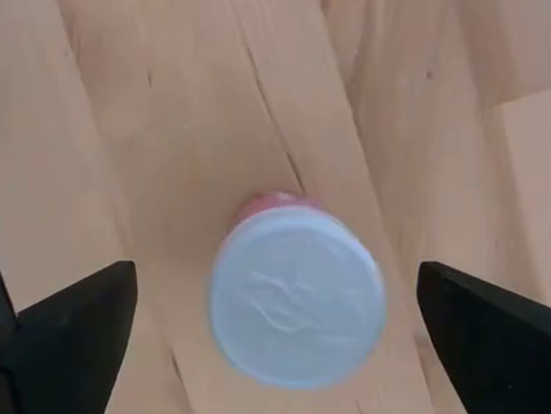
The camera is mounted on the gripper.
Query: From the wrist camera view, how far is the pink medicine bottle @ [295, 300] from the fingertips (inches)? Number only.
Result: 0.7
